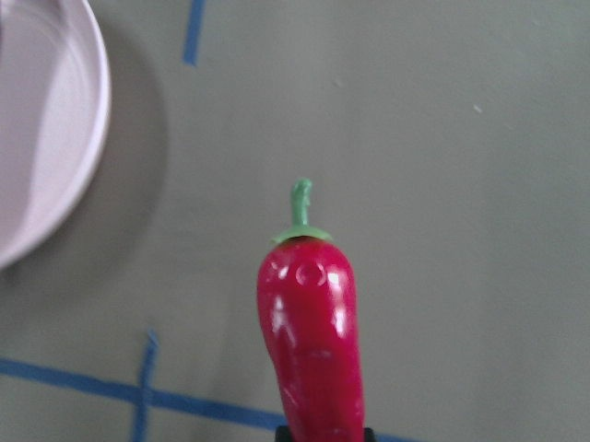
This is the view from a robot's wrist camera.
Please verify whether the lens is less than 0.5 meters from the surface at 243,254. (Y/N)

Y.

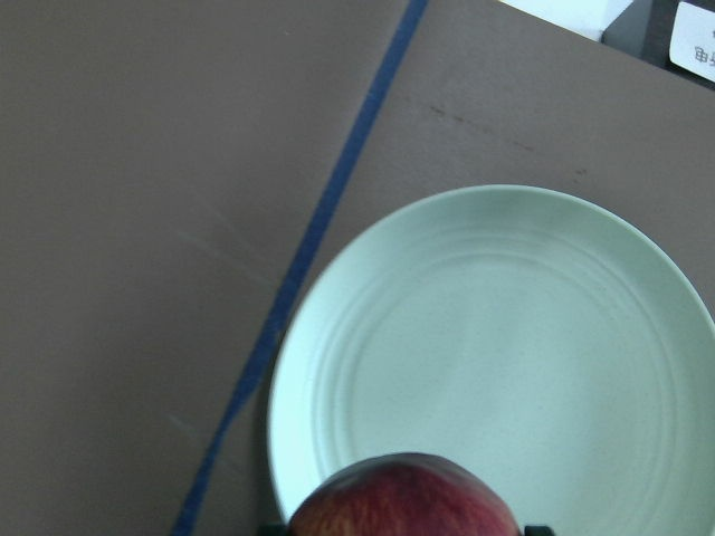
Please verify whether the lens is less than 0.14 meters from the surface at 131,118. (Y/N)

N.

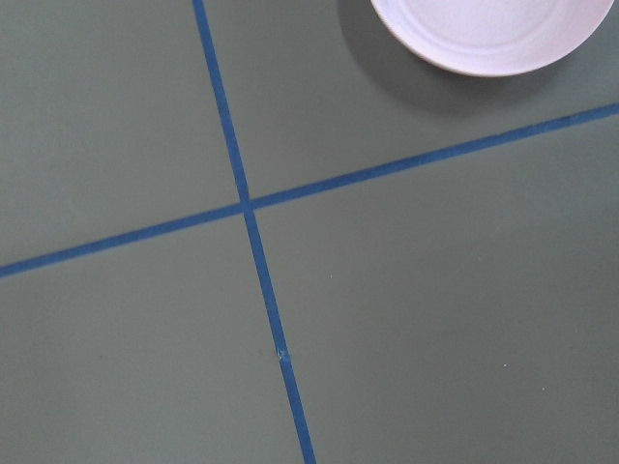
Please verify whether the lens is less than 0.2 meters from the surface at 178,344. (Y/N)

N.

